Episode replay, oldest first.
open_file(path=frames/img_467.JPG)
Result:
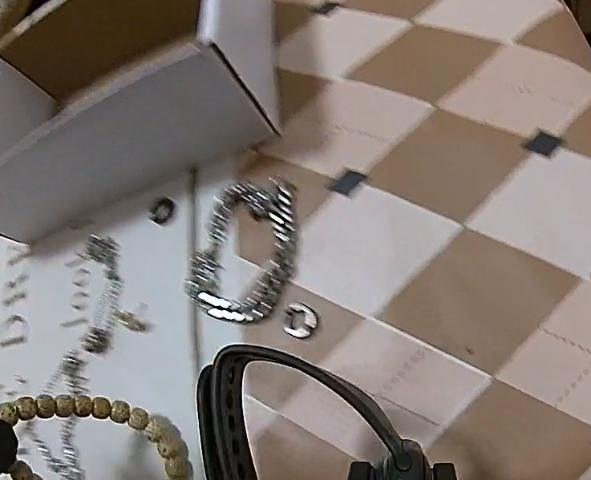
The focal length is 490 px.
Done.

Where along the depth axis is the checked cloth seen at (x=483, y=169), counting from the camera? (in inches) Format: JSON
{"result_in": 7.4}

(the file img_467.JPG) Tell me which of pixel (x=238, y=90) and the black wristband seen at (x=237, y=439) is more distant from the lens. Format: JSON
{"result": "pixel (x=238, y=90)"}

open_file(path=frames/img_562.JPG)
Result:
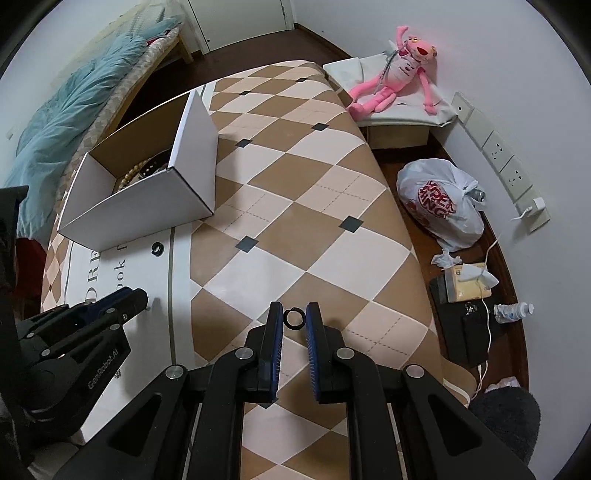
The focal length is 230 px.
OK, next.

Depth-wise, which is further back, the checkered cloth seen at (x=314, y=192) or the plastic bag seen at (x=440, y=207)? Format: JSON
{"result": "plastic bag"}

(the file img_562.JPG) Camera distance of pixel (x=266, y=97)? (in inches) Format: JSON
{"result_in": 9.8}

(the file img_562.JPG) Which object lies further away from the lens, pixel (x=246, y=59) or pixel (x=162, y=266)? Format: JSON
{"result": "pixel (x=246, y=59)"}

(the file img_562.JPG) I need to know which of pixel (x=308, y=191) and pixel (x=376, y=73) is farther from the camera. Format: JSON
{"result": "pixel (x=376, y=73)"}

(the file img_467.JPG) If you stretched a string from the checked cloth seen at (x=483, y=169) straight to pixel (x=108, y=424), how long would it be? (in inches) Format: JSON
{"result_in": 7.9}

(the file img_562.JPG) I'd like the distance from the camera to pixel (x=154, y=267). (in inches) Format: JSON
{"result_in": 7.3}

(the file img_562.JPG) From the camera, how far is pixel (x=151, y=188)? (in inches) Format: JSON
{"result_in": 5.5}

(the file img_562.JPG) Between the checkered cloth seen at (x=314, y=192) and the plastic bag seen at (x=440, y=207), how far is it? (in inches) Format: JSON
{"result_in": 16.6}

